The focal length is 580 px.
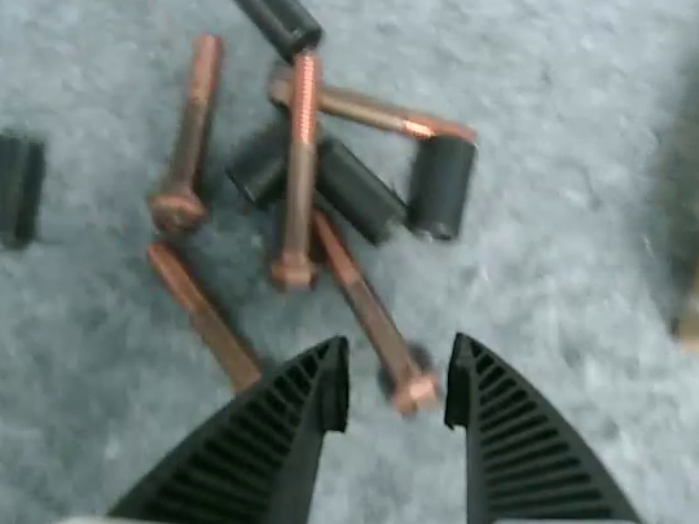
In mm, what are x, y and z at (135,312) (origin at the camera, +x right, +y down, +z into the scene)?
(-70, 16, 199)

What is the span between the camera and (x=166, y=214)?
0.628 feet

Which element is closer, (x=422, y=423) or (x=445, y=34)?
(x=422, y=423)

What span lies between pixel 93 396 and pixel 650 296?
18.8cm

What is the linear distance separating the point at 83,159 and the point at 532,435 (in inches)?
7.12

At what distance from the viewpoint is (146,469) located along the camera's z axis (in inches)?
7.44

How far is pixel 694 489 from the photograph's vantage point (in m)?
0.185

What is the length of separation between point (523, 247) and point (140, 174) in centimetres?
13.7

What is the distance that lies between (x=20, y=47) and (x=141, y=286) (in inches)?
4.07

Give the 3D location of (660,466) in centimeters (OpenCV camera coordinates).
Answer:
(10.2, 6.7, 18.7)

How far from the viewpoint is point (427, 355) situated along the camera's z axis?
195 millimetres

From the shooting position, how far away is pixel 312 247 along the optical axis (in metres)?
0.201

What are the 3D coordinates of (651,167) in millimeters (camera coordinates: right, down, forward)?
(113, -35, 211)

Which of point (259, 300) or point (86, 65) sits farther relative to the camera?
point (86, 65)

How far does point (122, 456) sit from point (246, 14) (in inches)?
6.38

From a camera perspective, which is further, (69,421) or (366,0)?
(366,0)

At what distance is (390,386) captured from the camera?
0.193 meters

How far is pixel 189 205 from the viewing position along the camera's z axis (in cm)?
19.4

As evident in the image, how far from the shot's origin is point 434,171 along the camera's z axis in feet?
0.657

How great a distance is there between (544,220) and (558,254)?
0.013 m

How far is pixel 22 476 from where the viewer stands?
188 mm
